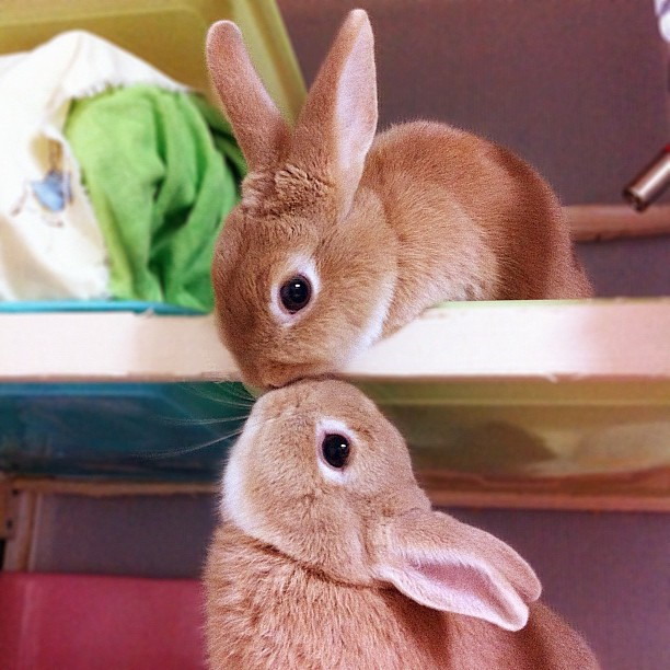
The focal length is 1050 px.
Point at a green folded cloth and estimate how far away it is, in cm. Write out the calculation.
Position in the image: (157, 188)
Edges: (137, 85), (181, 304)
Size in pixels = sqrt((181 - 137)^2 + (304 - 85)^2) = 223 px
Physical size: about 11.2 cm
Depth = focal length * physical size / size in pixels = 1050 * 11.2 / 223 = 52.7 cm
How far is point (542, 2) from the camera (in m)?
0.613
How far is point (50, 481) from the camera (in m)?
0.680
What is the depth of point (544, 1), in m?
0.613
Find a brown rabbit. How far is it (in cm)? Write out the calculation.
Position in the image: (361, 557)
Edges: (223, 478), (585, 669)
Size in pixels = sqrt((585 - 223)^2 + (669 - 478)^2) = 409 px
Physical size: about 13.8 cm
Depth = focal length * physical size / size in pixels = 1050 * 13.8 / 409 = 35.4 cm
